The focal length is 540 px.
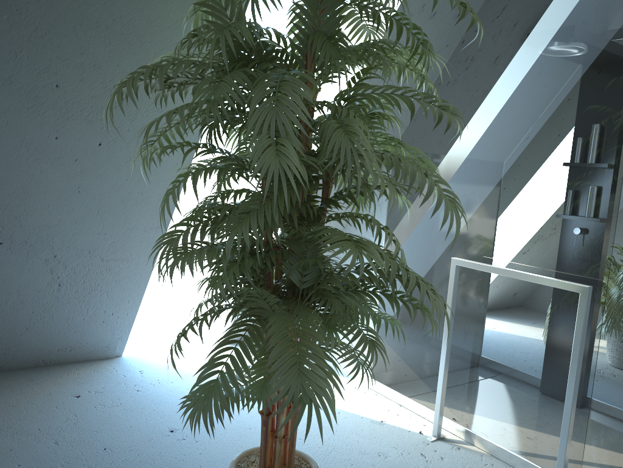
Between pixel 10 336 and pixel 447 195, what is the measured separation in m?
2.42

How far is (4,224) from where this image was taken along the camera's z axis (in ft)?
7.37

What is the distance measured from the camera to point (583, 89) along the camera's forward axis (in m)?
2.10

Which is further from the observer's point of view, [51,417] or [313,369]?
[51,417]

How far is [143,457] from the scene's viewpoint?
85.3 inches

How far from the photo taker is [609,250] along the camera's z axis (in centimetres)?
201

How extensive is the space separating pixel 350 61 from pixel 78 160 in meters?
1.28

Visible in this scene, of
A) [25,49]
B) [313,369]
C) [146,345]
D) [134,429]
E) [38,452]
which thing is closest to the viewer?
[313,369]

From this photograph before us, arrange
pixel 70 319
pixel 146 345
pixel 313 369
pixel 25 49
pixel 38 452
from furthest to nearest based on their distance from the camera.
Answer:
pixel 146 345 → pixel 70 319 → pixel 38 452 → pixel 25 49 → pixel 313 369

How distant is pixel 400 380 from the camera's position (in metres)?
2.90

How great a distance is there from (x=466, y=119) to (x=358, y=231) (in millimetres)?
941

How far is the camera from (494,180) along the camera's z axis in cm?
242

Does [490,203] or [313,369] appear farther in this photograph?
[490,203]

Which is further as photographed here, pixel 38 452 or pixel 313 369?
pixel 38 452

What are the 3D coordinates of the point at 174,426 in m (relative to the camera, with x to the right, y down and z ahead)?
(-0.62, 0.87, 2.45)

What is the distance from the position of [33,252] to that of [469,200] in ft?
6.59

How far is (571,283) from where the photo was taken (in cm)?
200

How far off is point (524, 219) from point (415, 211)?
0.63 meters

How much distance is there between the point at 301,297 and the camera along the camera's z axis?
62.2 inches

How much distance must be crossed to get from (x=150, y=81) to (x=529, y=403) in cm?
195

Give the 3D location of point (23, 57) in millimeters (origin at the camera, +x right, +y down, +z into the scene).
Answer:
(-965, -590, 1806)

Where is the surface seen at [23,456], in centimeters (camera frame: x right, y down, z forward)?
(-112, 87, 211)

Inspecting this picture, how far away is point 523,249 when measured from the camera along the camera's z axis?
2.30 m
